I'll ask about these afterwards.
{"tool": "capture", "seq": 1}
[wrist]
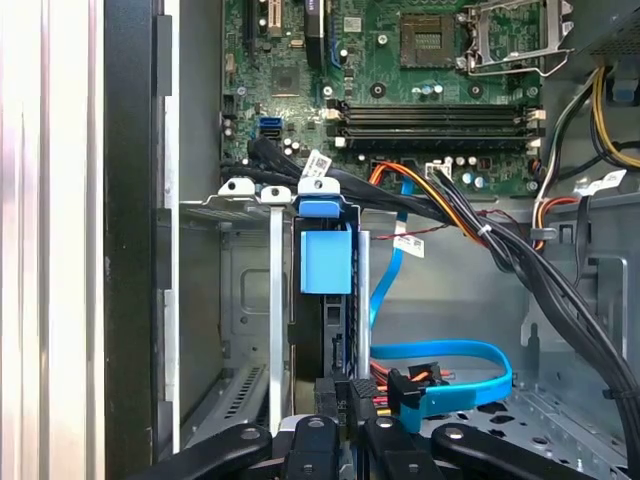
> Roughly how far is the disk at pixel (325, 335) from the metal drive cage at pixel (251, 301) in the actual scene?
16.3 cm.
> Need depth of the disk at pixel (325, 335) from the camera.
17.1 cm.
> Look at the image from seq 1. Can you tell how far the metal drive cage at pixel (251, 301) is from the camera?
32.4 cm.
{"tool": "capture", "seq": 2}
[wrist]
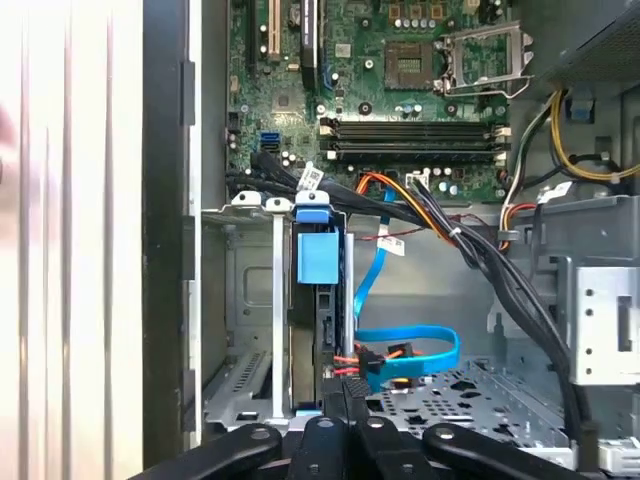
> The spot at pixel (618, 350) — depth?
20.1 cm.
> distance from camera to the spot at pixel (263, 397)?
24.6 cm.
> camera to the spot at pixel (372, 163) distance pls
34.1 cm.
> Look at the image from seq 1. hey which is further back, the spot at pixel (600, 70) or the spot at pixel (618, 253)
The spot at pixel (600, 70).
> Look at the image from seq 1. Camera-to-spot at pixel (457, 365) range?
33.0 cm.
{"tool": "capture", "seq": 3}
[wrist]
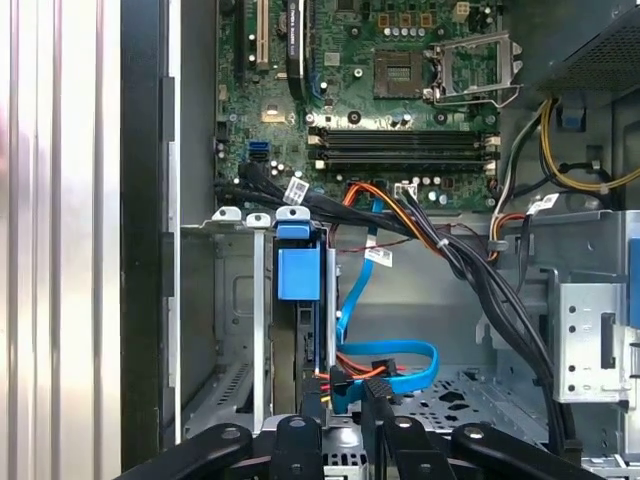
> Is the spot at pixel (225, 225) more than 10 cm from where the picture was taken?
Yes.
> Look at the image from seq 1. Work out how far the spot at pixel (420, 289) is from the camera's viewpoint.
32.5 cm.
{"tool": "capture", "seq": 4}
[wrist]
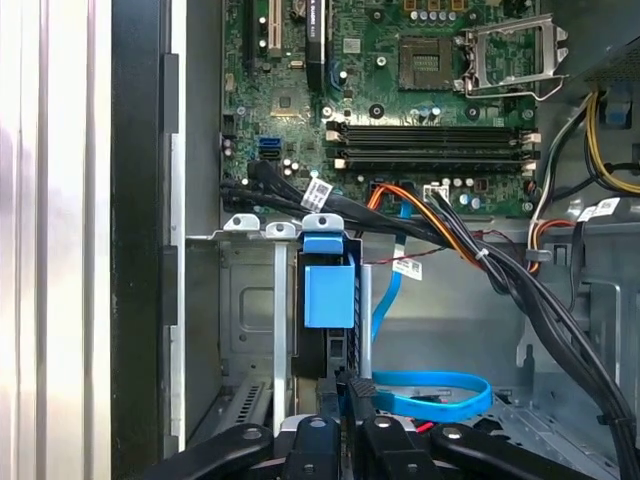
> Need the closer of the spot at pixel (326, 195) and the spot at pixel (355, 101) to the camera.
The spot at pixel (326, 195).
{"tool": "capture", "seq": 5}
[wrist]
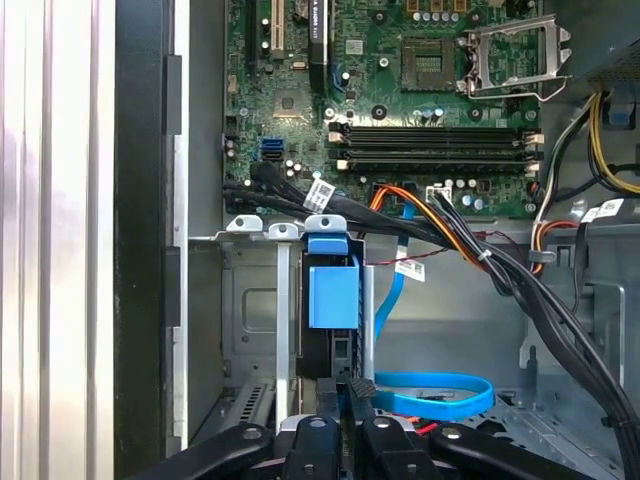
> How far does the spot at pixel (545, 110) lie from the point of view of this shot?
31.8 cm.
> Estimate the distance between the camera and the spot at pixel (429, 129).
30.2 cm.
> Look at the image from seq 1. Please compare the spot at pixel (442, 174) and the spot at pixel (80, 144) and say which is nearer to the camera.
The spot at pixel (442, 174).
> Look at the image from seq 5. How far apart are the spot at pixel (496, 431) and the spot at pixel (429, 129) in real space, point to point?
22.3 cm.
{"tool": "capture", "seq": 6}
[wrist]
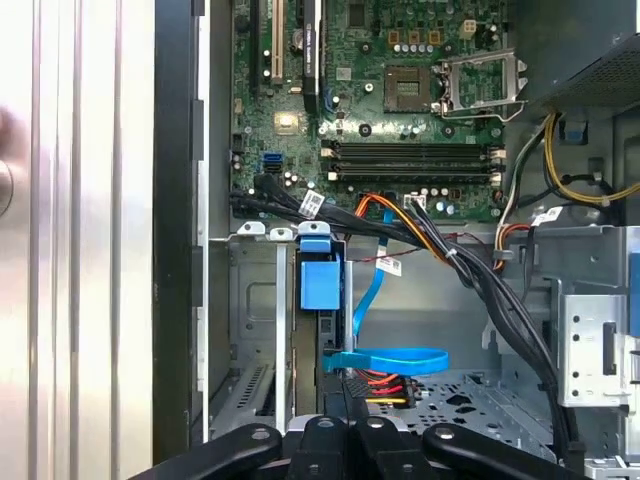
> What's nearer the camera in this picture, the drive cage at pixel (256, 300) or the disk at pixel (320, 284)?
The disk.
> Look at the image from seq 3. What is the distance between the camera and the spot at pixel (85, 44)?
36.7 cm.
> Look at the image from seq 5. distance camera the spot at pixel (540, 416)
29.5 cm.
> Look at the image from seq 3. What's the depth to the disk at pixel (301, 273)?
20.4 cm.
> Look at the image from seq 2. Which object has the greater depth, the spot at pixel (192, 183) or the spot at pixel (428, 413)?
The spot at pixel (428, 413).
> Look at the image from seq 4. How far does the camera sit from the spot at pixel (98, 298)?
32.7 cm.
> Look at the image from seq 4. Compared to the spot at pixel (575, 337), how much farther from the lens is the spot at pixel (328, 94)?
9.2 cm.
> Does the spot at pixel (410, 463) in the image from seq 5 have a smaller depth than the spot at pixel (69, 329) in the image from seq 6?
Yes.
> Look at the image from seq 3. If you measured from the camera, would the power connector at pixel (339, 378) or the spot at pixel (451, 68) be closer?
The power connector at pixel (339, 378).
